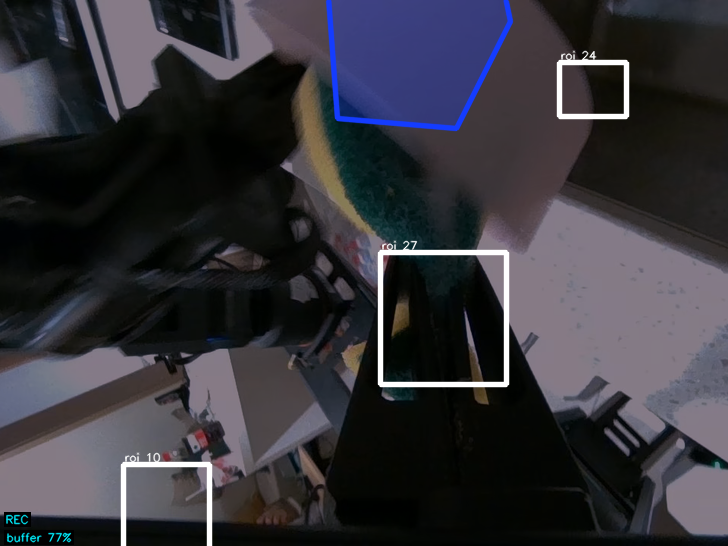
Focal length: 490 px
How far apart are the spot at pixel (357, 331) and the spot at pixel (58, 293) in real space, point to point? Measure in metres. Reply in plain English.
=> About 0.382 m, straight-line.
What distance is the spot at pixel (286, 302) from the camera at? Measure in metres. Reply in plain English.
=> Around 0.537 m.
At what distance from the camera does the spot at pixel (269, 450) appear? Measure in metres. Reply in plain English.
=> The depth is 1.685 m.
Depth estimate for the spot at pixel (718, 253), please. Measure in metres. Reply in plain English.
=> It's 0.215 m away.
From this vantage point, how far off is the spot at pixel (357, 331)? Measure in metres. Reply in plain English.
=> About 0.569 m.
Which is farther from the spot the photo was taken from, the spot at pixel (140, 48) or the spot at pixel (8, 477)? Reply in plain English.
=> The spot at pixel (8, 477), I'd say.
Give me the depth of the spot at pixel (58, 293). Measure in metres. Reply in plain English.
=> 0.212 m, roughly.
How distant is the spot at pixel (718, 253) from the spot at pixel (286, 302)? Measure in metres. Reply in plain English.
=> About 0.409 m.
